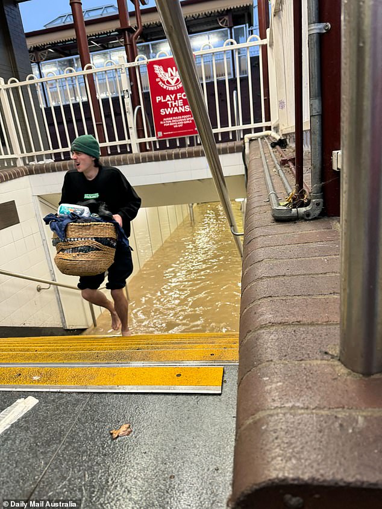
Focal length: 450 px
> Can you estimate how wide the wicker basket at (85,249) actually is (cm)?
around 49.8 centimeters
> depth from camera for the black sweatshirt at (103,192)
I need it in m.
around 3.708 meters
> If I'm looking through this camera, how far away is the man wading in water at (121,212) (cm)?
around 368.1 centimeters
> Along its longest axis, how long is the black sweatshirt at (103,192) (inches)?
around 26.2 inches
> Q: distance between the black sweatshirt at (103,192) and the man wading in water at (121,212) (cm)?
around 22.7 centimeters
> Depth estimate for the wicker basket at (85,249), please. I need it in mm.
around 3310 millimeters
